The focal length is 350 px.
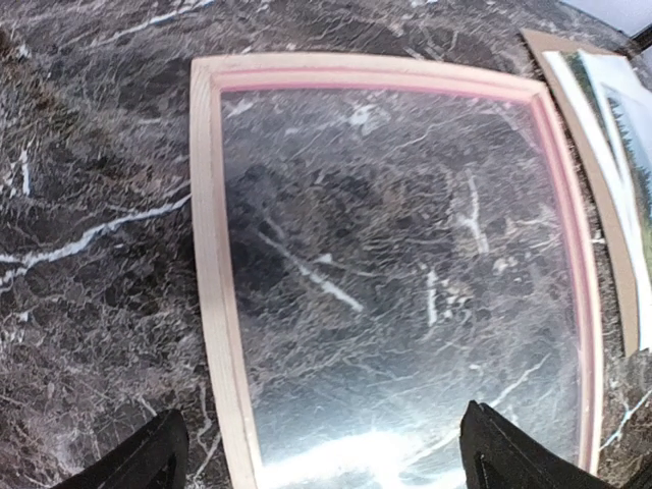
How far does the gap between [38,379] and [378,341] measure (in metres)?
0.24

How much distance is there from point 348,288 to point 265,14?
238 millimetres

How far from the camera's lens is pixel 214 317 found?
20.5 centimetres

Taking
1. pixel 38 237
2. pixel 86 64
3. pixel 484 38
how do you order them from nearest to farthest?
pixel 38 237 → pixel 86 64 → pixel 484 38

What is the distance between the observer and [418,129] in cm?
26.0

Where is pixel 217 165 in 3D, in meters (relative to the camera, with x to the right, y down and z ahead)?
(-0.067, -0.054, 0.226)

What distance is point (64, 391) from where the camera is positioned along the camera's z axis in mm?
181

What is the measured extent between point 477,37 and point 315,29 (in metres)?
0.18

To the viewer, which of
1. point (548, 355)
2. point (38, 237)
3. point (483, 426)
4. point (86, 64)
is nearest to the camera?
point (483, 426)

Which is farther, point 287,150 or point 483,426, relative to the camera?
point 287,150

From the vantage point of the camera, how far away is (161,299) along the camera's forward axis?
20.6 cm

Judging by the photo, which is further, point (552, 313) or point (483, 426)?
point (552, 313)

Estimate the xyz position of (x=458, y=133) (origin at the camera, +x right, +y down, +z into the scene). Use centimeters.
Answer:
(11.9, -9.4, 26.8)

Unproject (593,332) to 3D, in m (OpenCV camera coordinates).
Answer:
(0.254, 0.080, 0.245)

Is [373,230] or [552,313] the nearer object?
[373,230]

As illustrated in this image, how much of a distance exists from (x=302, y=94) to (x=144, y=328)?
19.9 cm

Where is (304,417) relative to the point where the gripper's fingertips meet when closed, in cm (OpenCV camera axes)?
(-1.1, 5.8, 11.7)

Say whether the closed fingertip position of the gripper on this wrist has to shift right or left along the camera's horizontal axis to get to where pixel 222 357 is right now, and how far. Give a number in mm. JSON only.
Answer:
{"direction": "left", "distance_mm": 60}

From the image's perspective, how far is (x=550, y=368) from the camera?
250 mm

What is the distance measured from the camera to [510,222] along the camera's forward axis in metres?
0.26

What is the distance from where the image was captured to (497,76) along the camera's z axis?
0.923ft

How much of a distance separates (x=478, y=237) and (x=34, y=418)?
1.192 feet

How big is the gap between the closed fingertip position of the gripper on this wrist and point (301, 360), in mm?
125

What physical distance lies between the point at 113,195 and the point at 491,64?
0.36 meters

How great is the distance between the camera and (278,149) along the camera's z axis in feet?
0.77

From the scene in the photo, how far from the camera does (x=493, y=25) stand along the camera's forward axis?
30.9cm

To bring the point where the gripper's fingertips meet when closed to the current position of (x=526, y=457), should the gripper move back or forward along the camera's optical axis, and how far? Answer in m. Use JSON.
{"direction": "back", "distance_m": 0.034}
